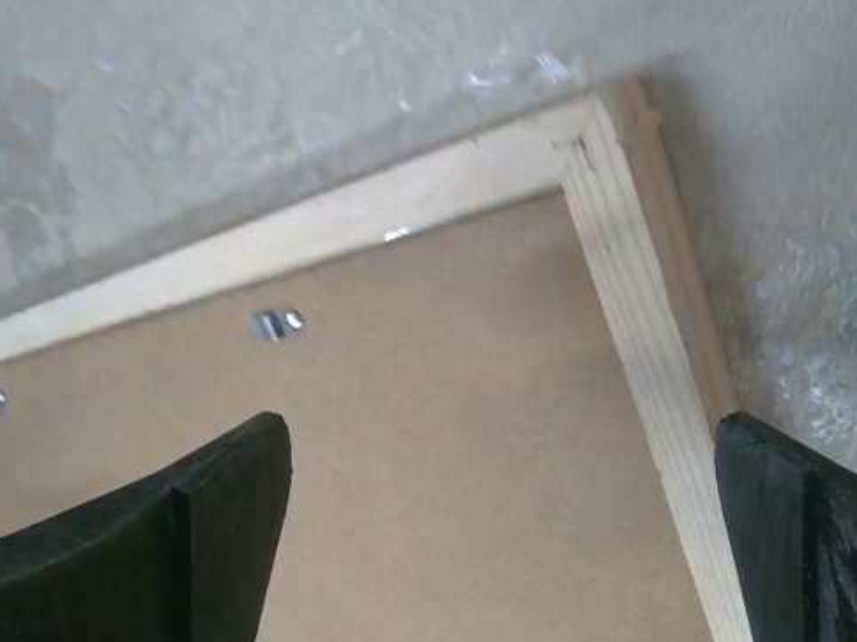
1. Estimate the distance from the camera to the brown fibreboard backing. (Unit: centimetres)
23.2
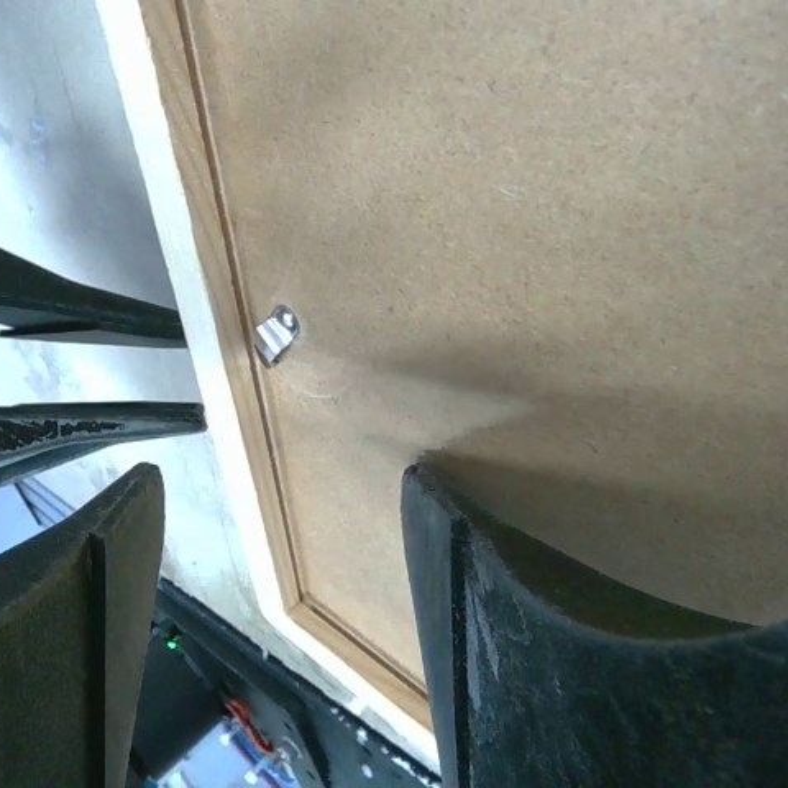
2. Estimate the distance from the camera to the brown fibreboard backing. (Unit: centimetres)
9.5
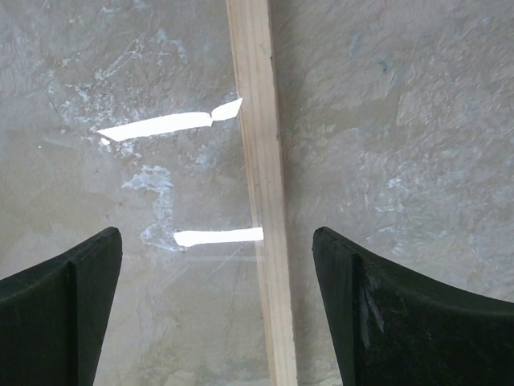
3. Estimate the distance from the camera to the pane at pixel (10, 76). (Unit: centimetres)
20.6
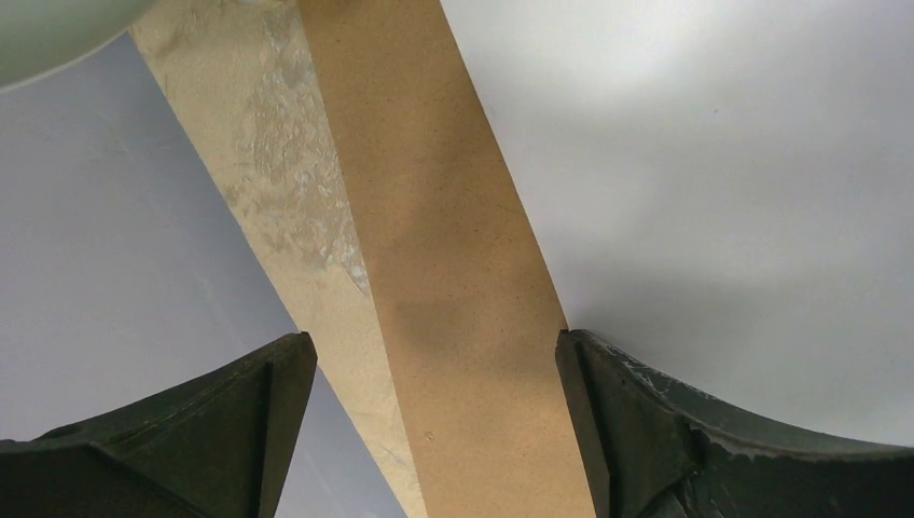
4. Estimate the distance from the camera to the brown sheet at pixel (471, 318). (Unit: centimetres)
16.9
